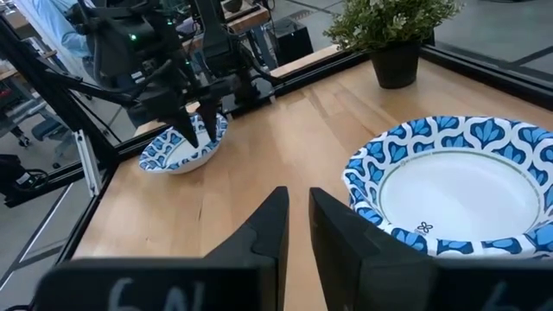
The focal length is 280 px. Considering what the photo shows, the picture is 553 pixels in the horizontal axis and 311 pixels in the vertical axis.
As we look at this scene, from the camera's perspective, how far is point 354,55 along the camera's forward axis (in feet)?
2.11

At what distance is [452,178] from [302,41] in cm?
223.9

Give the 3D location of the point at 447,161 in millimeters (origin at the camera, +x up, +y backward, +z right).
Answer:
(-7, -299, 186)

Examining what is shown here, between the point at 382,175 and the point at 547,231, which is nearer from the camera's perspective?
the point at 547,231

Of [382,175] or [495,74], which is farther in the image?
[495,74]

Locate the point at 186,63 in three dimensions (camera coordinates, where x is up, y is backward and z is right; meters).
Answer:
(0.139, -0.424, -0.135)

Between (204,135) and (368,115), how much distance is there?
340 mm

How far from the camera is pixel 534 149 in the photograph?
0.785 feet

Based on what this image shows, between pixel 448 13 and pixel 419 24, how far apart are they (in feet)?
0.13

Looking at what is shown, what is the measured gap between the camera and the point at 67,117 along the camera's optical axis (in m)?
0.59

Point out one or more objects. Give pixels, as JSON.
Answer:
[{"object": "bowl", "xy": [181, 151]}]

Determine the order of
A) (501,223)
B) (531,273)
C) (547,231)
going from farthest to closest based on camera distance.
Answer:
(501,223) > (547,231) > (531,273)

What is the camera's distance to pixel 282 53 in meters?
2.30

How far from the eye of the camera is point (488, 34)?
2303mm

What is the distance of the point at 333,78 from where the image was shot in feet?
2.08

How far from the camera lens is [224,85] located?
41.4 cm

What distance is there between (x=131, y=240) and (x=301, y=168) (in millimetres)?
282

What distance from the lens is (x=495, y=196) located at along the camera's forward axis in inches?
10.07
